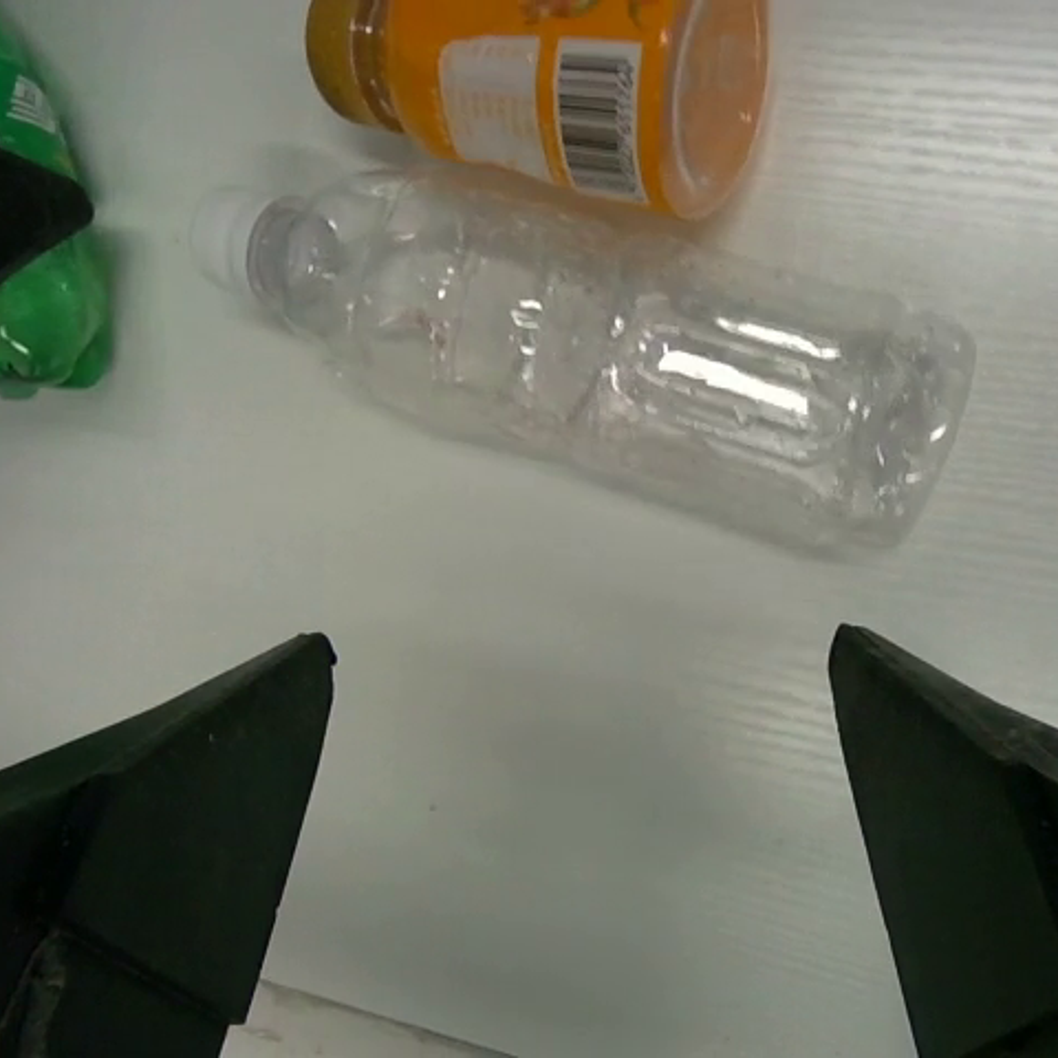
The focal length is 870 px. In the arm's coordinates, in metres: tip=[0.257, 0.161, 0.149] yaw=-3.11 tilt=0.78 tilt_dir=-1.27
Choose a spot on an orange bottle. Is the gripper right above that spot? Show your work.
Orange bottle: at (541, 67)
Where the gripper would land: (700, 545)
Error right in the picture ≈ -0.023 m
Error up in the picture ≈ 0.118 m
Picture right, in the arm's axes = (cos(yaw), sin(yaw)) = (cos(-3.11), sin(-3.11)) = (-1.000, -0.032)
Picture up, in the arm's axes = (-sin(yaw), cos(yaw)) = (0.032, -1.000)
Move = error right · picture right + error up · picture up = -0.023 · (-1.000, -0.032) + 0.118 · (0.032, -1.000) = (0.027, -0.117) m
Target = tip + move = (0.257, 0.161) + (0.027, -0.117) = (0.284, 0.044) m
Distance to move = √(0.027² + (-0.117)²) = 0.120 m
Lined up (within 0.02 m)? 0.120 ≥ 0.02, so no
